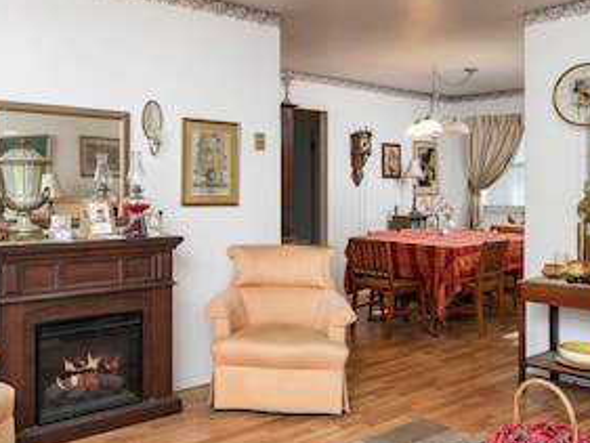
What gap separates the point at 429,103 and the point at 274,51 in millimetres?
4377

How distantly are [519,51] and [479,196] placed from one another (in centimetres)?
308

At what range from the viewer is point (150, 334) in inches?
144

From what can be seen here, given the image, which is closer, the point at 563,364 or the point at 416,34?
the point at 563,364

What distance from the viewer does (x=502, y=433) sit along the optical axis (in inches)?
70.6

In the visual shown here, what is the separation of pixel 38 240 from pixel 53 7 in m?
1.35

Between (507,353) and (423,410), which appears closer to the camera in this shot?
(423,410)

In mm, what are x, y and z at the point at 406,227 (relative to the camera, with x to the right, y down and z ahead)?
(1299, 66, 7842)

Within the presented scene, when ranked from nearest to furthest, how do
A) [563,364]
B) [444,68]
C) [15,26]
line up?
[15,26] < [563,364] < [444,68]

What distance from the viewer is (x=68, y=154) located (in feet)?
11.9

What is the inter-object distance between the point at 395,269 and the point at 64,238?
329 cm

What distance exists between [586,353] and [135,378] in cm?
271

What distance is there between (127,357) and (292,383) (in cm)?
95

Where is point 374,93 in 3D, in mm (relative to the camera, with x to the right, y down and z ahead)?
(943, -1557, 7884)

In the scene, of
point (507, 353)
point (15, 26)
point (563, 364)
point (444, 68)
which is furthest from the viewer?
point (444, 68)

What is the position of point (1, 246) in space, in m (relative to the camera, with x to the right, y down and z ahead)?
(-1.42, 0.12, 3.03)

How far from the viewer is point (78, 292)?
10.9 ft

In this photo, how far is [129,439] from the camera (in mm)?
3343

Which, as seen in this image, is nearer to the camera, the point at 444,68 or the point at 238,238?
the point at 238,238

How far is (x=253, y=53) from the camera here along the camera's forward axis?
4.59 m

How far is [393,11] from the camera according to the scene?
15.2ft

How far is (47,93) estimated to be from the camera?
3548 millimetres

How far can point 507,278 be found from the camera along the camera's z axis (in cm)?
659
